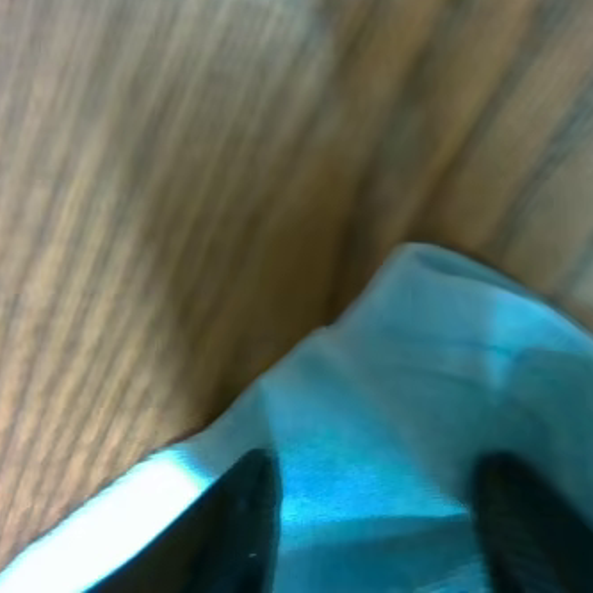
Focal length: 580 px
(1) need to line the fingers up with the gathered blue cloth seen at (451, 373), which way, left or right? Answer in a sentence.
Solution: To grasp the gathered blue cloth, the jaws have to slide right.
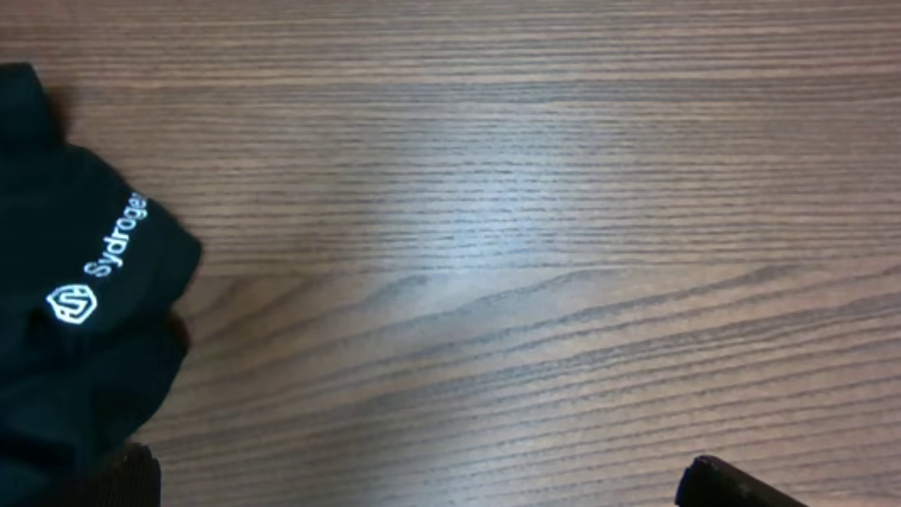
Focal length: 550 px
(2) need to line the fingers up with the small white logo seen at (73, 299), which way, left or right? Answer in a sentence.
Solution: To grasp the small white logo seen at (73, 299), the jaws have to slide left.
